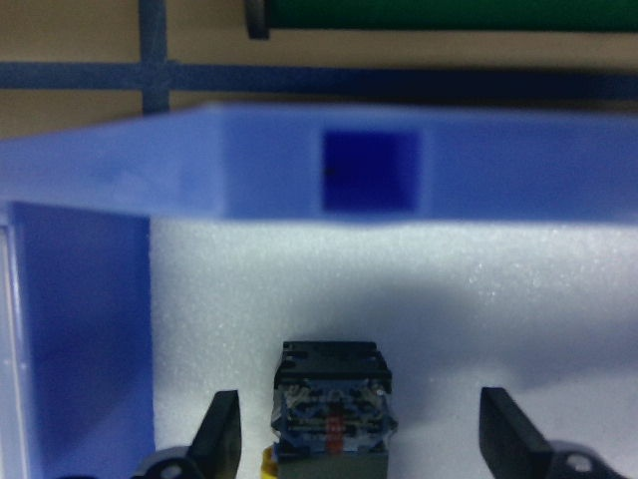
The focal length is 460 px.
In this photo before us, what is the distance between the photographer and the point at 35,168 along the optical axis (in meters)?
0.08

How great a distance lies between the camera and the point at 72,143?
6.8 cm

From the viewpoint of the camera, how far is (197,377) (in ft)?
0.54

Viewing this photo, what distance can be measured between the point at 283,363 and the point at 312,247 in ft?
0.13

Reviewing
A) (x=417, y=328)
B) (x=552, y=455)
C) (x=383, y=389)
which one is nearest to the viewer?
(x=552, y=455)

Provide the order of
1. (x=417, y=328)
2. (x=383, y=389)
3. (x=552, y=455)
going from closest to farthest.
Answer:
(x=552, y=455)
(x=383, y=389)
(x=417, y=328)

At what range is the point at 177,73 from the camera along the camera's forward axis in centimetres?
17.4

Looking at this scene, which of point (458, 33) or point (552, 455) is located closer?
point (552, 455)

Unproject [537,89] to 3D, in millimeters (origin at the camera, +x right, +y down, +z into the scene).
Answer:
(86, -60, 184)

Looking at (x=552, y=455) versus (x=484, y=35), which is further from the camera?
(x=484, y=35)

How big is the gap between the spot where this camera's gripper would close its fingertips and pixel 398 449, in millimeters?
27

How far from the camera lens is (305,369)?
0.461 feet

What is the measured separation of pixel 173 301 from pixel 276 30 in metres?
0.11

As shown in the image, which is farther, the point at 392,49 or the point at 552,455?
the point at 392,49

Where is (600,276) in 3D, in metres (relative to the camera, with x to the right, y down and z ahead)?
(0.099, 0.013, 0.164)

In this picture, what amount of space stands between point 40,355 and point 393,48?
0.15m

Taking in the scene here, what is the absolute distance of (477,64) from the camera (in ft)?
0.59

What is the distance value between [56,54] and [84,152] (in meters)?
0.14

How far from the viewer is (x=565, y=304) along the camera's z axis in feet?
0.54

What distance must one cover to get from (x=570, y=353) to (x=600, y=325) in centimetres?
1.5

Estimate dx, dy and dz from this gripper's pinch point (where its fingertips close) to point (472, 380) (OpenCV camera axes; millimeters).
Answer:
(42, -7, 6)

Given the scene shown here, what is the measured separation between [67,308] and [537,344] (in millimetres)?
153

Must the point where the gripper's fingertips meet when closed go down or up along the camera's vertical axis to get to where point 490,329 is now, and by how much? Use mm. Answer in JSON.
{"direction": "up", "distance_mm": 26}

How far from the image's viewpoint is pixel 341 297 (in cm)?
16.2

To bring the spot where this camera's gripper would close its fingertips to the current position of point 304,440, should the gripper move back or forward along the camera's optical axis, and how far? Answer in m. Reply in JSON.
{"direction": "back", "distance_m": 0.025}

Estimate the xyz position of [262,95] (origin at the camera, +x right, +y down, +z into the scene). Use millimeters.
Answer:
(-23, -56, 177)

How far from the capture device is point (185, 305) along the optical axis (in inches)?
6.39
